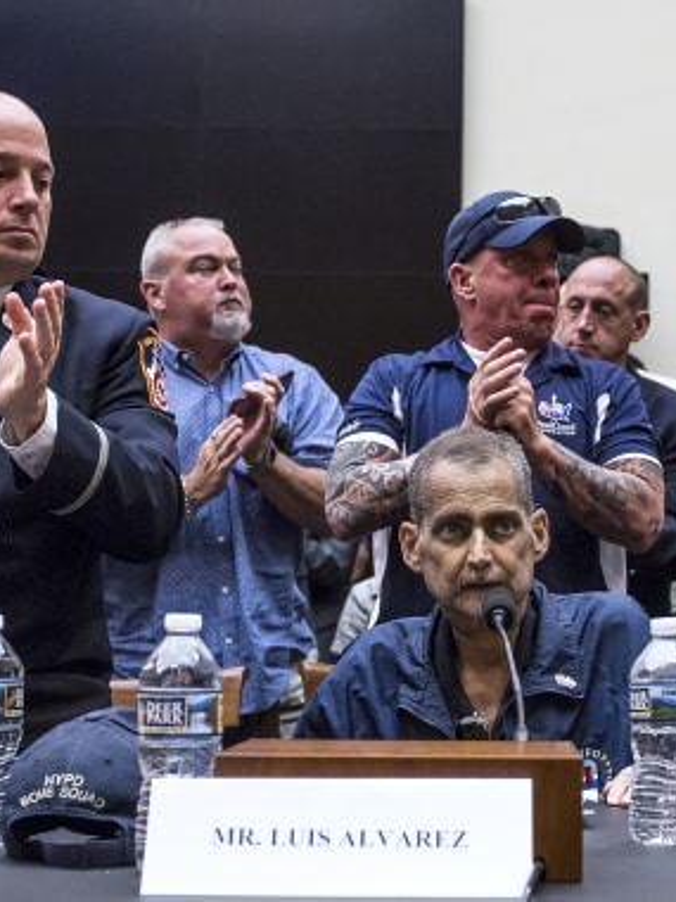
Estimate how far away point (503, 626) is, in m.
2.270
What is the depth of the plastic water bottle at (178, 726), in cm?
194.1
